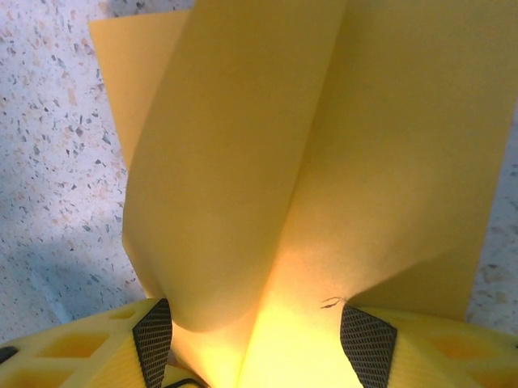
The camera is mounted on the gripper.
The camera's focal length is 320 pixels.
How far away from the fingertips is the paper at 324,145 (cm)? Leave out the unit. 5.2
